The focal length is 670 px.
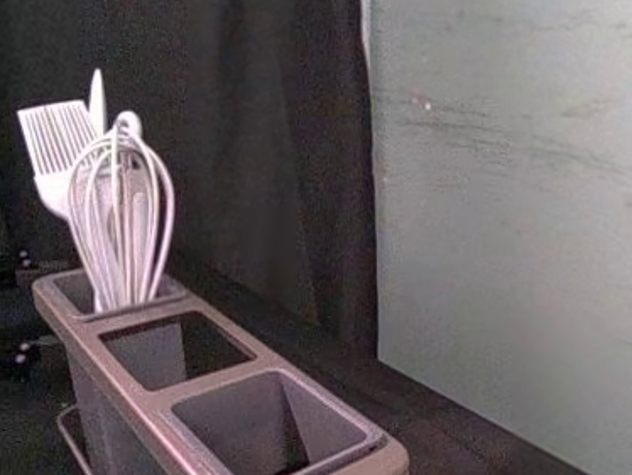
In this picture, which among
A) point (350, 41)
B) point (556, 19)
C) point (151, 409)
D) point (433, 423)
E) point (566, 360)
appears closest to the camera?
point (151, 409)

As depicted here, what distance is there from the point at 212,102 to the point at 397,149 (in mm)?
260

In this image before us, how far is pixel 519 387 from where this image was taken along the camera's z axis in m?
0.848

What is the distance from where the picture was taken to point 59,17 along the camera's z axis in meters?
0.836

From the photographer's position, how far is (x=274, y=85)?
945 mm

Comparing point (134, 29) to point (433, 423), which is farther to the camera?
point (134, 29)

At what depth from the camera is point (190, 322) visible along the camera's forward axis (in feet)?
1.025

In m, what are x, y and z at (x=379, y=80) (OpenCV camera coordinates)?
(0.091, -0.220, 0.952)

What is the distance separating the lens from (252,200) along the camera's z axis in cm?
99.5

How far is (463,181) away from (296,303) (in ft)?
1.137

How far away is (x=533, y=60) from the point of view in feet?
2.418

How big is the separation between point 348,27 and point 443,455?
650 millimetres

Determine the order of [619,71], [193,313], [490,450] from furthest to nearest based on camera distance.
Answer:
[619,71]
[490,450]
[193,313]

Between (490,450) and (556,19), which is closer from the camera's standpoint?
(490,450)

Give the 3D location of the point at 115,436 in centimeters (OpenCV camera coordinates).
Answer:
(-9.6, 9.7, 33.0)

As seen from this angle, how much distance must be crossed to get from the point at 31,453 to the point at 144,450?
18.8cm

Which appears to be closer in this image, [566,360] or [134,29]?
[566,360]

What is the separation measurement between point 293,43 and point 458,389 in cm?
53.9

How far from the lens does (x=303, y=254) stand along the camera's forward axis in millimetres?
1040

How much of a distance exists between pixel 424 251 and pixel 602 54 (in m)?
0.373

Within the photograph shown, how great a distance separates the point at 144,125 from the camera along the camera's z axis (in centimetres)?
91.2

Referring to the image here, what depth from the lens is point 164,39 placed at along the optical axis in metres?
0.887

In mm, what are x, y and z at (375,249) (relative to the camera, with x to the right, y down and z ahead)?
(94, 19, 1026)
